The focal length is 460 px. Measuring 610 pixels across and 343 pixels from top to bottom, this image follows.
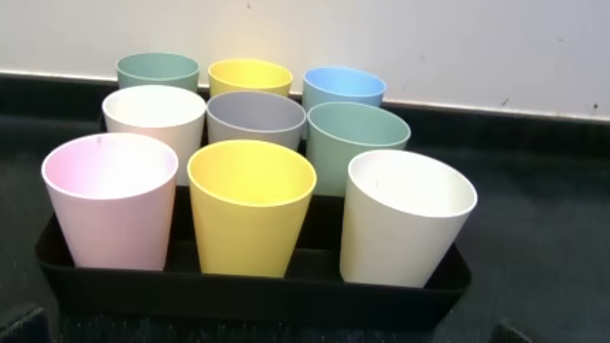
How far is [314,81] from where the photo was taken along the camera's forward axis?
0.482m

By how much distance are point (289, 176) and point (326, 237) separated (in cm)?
7.1

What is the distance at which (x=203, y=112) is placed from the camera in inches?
13.81

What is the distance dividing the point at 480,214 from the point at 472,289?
0.367ft

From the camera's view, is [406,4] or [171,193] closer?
[171,193]

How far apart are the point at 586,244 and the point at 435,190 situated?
19.4cm

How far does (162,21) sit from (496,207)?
1.317 ft

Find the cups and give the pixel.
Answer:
[252, 204]

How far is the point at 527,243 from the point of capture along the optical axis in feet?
1.369

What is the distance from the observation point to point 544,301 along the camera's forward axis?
35.2 centimetres

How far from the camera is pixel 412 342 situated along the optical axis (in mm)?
299

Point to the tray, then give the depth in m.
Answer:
(224, 292), 0.268 m

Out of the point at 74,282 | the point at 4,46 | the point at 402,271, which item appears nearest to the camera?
the point at 74,282

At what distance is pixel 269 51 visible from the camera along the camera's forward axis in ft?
1.763

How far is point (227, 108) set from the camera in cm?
39.6

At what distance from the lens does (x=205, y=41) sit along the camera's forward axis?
1.718 ft

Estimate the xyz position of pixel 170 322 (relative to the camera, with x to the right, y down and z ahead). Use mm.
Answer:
(-85, 96, 278)

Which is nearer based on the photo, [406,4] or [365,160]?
[365,160]

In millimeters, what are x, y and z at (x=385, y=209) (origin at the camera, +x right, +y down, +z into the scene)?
(47, 23, 279)
